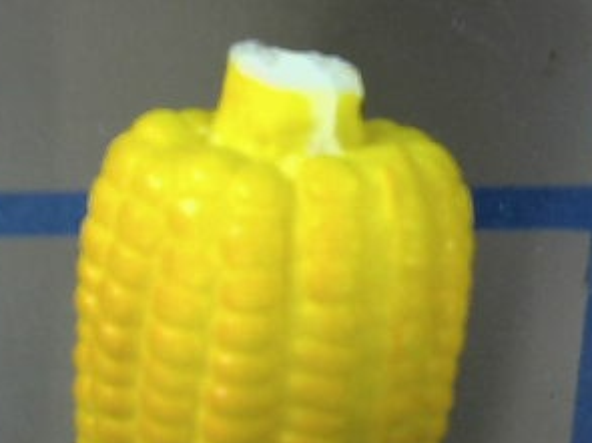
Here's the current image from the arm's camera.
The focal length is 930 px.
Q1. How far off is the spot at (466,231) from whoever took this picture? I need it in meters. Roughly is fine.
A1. 0.12 m

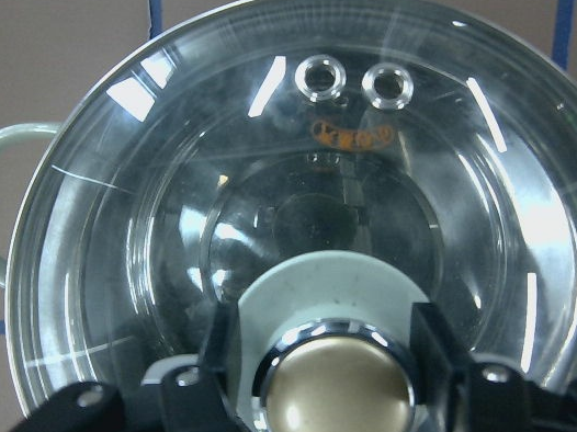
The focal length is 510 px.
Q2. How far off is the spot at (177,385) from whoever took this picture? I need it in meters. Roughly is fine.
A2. 0.11 m

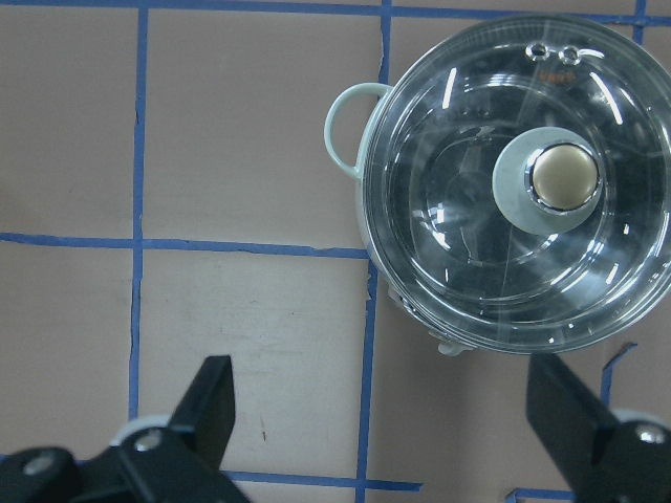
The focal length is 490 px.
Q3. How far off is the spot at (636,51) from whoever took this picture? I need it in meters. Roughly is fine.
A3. 0.32 m

